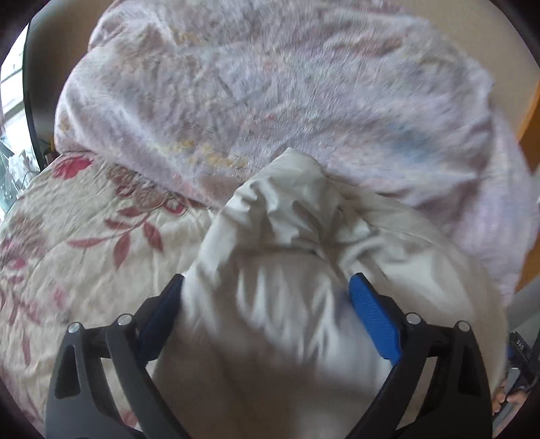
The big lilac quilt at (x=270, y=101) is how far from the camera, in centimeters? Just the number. 16
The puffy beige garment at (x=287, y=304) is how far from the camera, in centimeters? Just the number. 9
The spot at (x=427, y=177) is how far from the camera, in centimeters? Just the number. 16
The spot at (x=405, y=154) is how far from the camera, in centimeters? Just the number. 17
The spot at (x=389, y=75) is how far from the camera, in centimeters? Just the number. 14
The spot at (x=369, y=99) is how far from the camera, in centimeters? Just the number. 15
